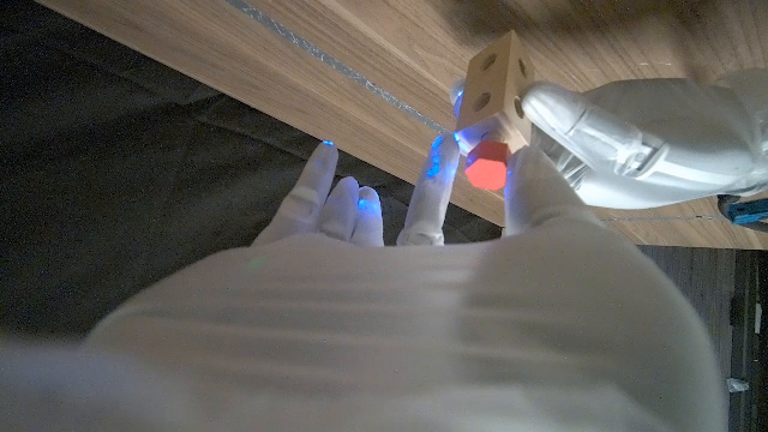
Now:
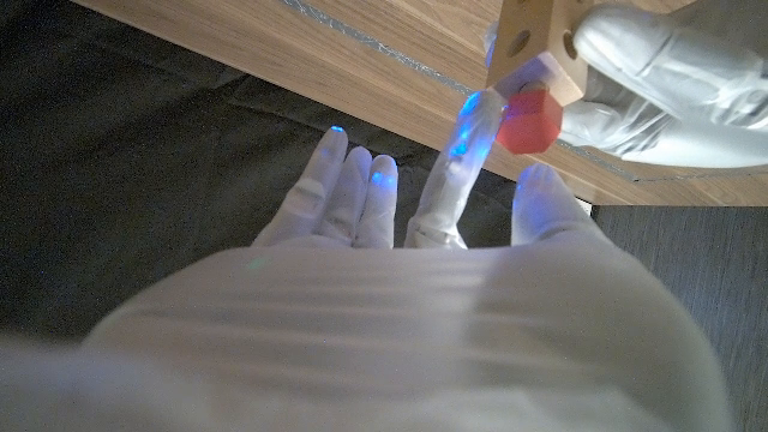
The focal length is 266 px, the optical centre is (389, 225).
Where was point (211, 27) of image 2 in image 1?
[193, 44]
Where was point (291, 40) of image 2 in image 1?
[278, 67]
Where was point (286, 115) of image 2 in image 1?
[261, 138]
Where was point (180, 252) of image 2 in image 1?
[124, 278]
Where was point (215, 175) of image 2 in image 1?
[176, 194]
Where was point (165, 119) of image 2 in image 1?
[122, 130]
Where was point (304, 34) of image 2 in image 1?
[293, 63]
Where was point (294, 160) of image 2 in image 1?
[266, 183]
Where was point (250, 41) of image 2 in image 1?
[233, 63]
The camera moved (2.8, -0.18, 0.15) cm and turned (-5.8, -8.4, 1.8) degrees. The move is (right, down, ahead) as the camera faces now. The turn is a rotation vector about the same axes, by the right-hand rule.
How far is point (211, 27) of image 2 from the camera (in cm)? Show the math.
Same point in image 1: (193, 44)
Lens distortion: small, but non-square pixels can throw off triangulation
Depth: about 38.5 cm
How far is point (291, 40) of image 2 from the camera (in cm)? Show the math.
Same point in image 1: (278, 67)
Lens distortion: small, but non-square pixels can throw off triangulation
Depth: about 37.4 cm
